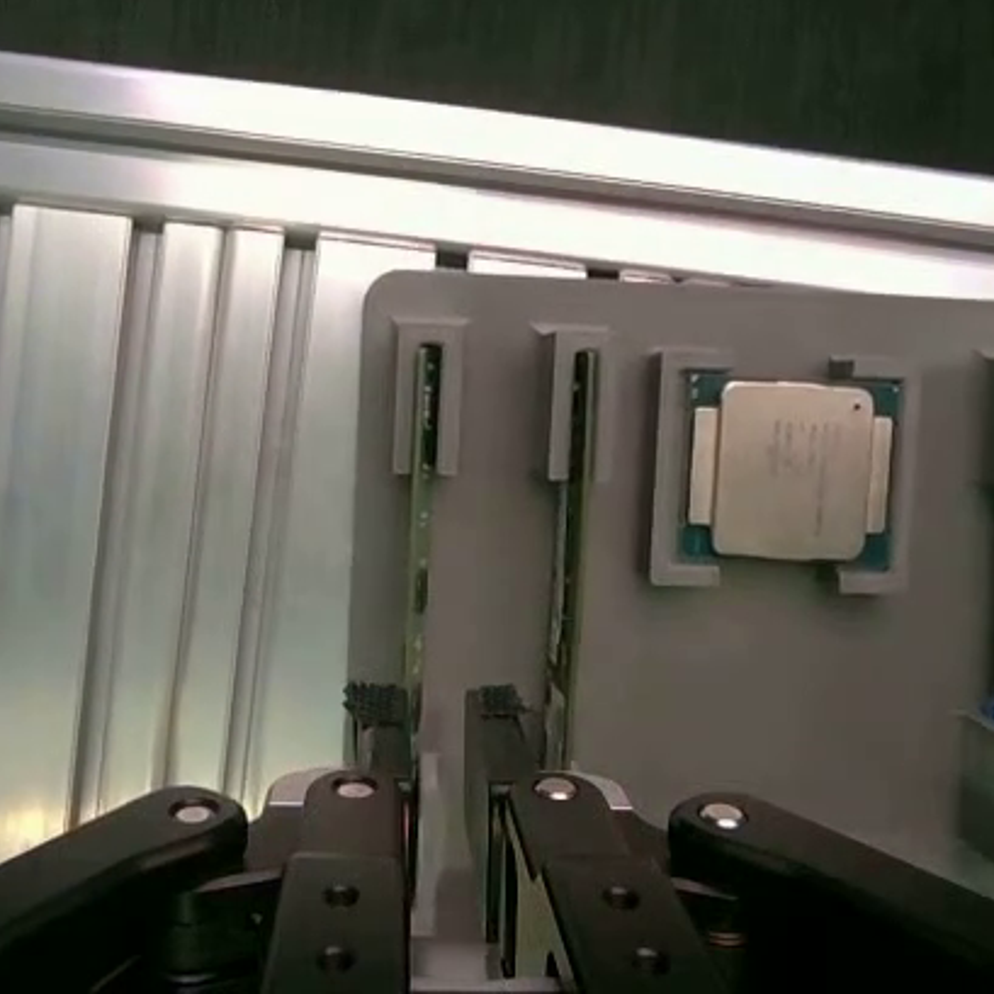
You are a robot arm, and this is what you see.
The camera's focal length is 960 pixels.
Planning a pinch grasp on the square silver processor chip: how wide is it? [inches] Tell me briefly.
Roughly 1.5 in.
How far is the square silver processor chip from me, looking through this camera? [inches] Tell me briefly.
9.1 in.
